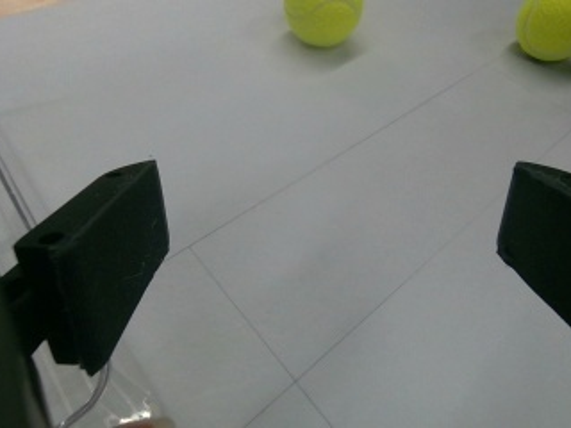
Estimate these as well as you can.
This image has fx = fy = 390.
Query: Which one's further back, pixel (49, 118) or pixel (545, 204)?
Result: Pixel (49, 118)
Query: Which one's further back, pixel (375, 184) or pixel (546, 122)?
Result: Pixel (546, 122)
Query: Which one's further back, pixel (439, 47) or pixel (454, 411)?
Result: Pixel (439, 47)
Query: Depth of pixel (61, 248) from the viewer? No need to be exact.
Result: Roughly 6cm
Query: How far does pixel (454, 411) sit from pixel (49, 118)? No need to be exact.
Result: Roughly 30cm
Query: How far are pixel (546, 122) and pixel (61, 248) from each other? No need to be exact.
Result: Roughly 35cm
